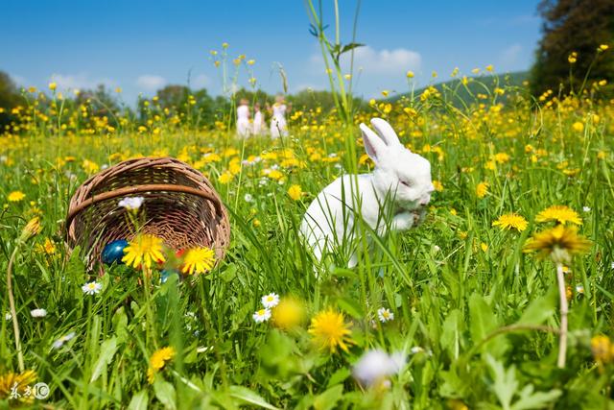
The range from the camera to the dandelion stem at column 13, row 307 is 676 mm.
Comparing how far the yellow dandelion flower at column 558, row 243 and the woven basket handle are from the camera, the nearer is the yellow dandelion flower.
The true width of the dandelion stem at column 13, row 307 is 5 mm.
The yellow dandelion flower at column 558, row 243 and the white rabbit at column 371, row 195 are 370 mm apart.
